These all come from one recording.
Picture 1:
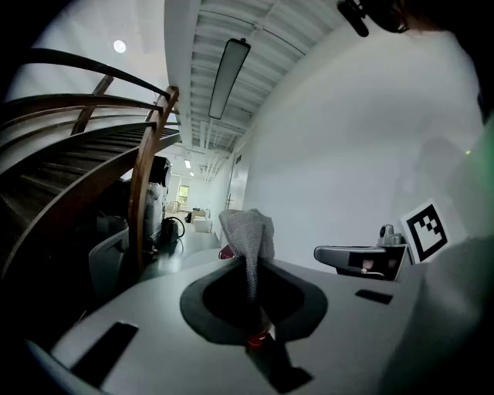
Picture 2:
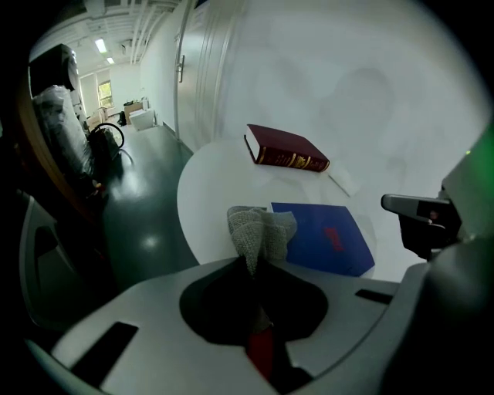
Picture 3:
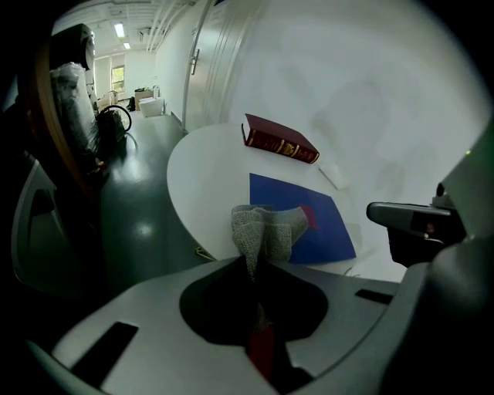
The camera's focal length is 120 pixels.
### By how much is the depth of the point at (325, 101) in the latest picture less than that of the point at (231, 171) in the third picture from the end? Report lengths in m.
2.09

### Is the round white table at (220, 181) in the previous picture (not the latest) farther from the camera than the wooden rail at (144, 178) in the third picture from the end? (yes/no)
No.

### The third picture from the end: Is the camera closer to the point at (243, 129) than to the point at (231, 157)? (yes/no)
Yes.

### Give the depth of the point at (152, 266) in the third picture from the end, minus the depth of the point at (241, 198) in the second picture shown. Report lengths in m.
0.96

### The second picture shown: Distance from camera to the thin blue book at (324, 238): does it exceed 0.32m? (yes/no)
No.

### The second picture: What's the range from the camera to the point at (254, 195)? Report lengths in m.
0.20

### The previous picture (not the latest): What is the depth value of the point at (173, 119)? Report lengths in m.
1.40

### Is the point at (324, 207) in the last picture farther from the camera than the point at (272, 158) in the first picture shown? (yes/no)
No.

